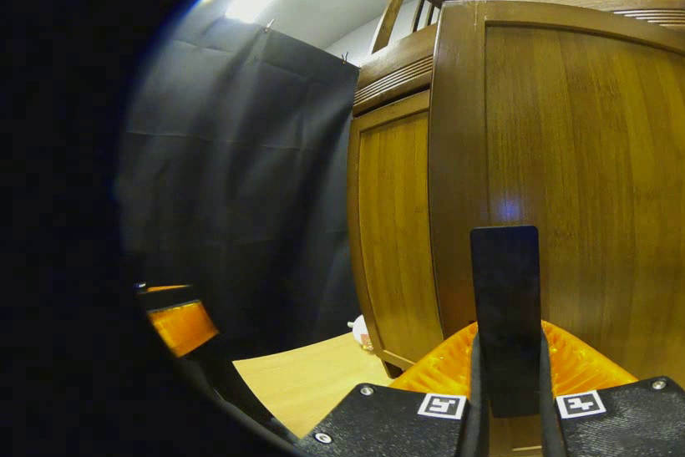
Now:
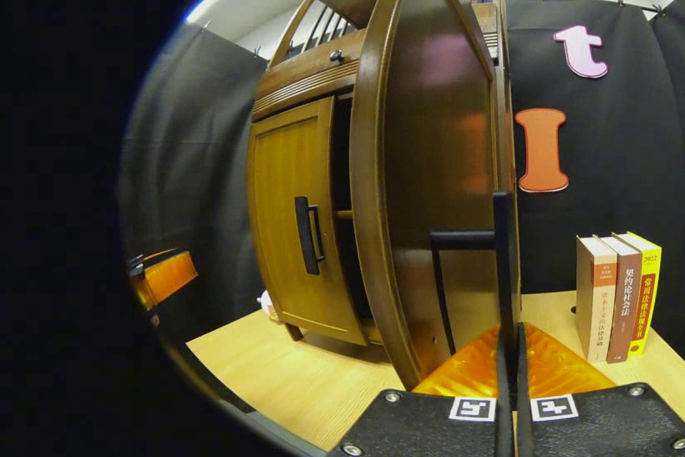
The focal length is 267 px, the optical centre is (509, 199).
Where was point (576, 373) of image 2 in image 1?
on the gripper
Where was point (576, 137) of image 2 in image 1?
out of view
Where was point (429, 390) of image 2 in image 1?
on the gripper
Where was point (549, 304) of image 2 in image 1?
out of view
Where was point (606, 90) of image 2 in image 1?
out of view
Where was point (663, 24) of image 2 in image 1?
out of view
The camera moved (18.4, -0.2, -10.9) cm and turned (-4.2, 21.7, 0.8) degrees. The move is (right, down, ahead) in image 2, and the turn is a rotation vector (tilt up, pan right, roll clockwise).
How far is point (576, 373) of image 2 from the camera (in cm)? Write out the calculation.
Match in image 1: it moves with the camera, so can't triangulate
Estimated depth: about 7.8 cm
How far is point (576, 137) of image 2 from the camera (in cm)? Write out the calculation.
Match in image 1: out of view, so can't triangulate
Estimated depth: about 91.5 cm
